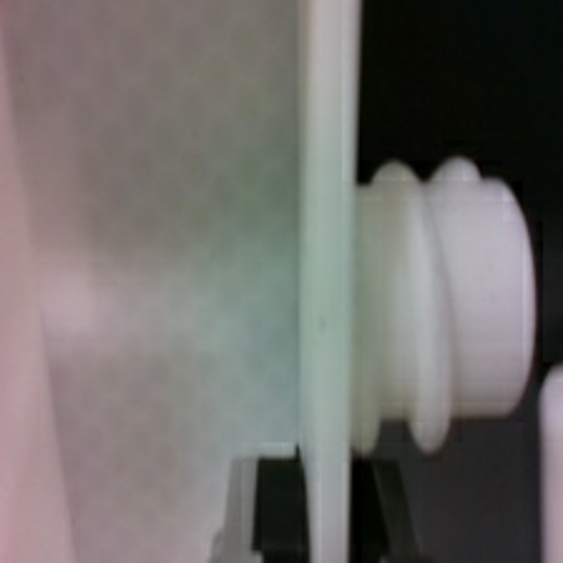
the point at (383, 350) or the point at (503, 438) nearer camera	the point at (383, 350)
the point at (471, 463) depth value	10.9cm
